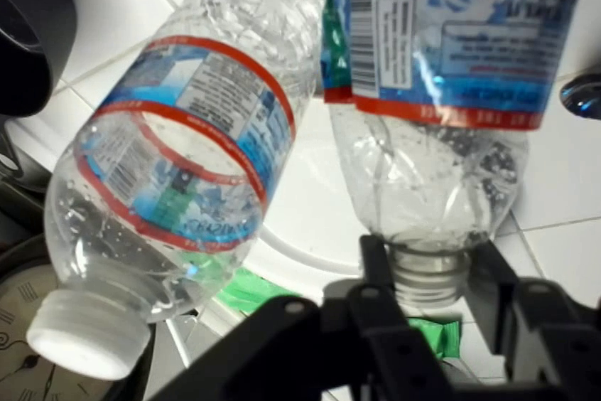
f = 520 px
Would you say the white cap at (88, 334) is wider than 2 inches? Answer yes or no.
No.
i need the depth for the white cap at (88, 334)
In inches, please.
5.1 inches.
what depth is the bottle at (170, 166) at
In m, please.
0.147 meters.
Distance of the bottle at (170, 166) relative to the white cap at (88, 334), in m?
0.049 meters.
